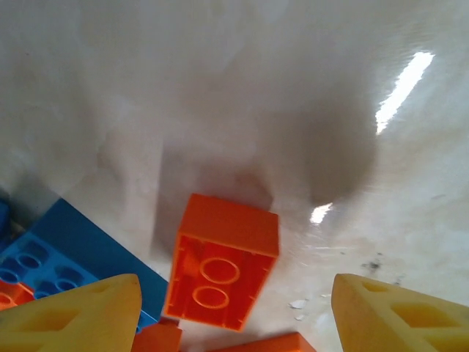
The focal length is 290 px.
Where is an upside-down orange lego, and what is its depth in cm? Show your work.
Location: (223, 272)
Opposite edges: (174, 253), (269, 273)
Apparent span = √((269 - 174)² + (273 - 253)²) = 97 px
True span ≈ 3.1 cm
Depth = focal length · true span / apparent span = 290 · 3.1 / 97 = 9.3 cm
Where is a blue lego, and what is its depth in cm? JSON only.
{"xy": [67, 257], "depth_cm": 10.5}
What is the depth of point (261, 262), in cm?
9.1
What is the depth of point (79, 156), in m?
0.10
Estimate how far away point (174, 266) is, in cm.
9.4
